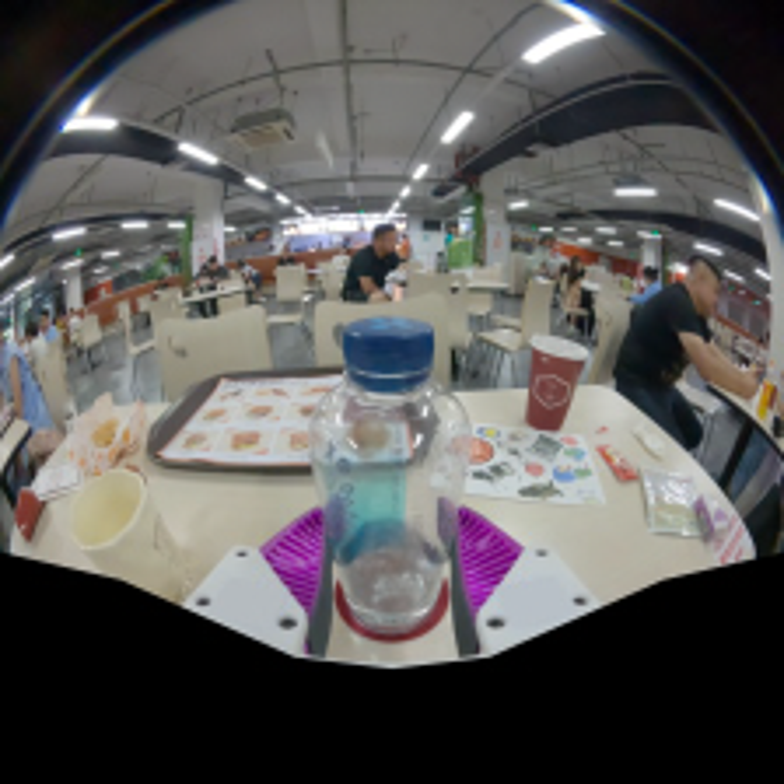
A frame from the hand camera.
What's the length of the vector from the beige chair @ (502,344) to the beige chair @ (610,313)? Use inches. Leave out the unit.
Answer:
30.8
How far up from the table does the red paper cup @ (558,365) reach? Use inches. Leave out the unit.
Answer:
4.7
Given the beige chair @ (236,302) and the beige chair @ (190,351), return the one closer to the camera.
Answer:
beige chair @ (190,351)
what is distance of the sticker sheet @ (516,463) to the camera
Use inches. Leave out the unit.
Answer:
13.6
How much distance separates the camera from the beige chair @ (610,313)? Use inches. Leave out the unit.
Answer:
42.2
